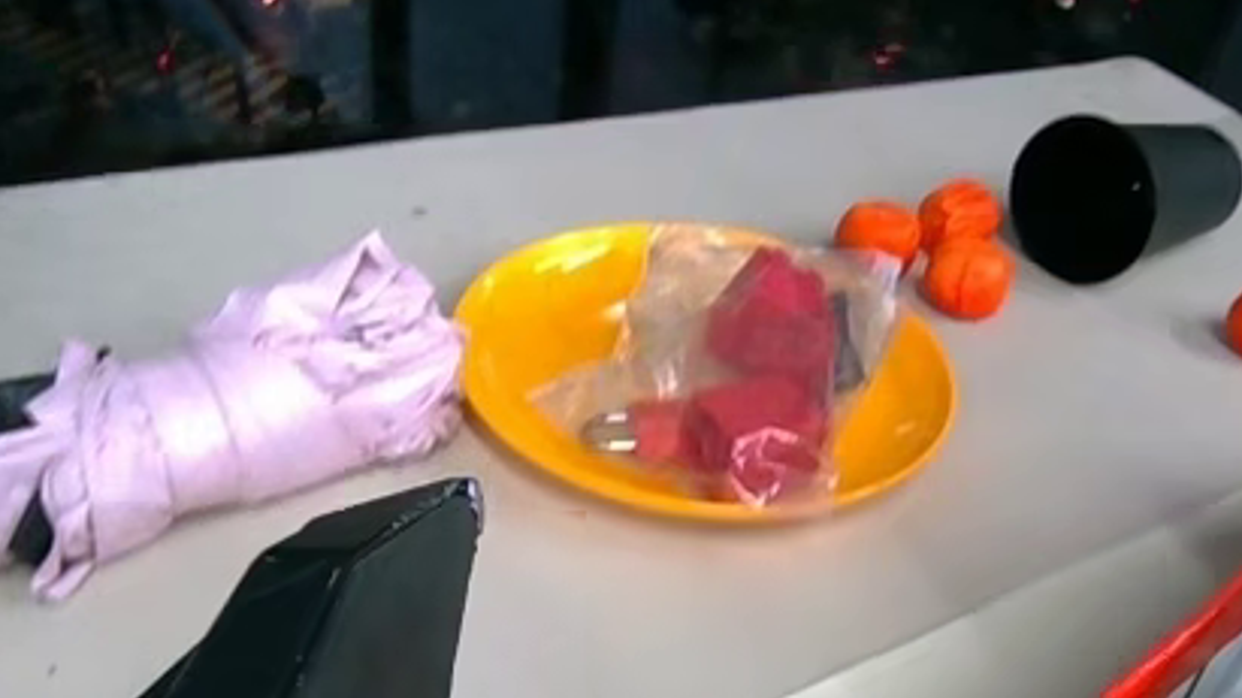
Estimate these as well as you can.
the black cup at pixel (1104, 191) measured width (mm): 68
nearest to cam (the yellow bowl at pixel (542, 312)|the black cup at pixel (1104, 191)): yellow bowl
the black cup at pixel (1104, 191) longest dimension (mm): 115
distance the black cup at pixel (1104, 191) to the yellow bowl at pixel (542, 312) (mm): 296
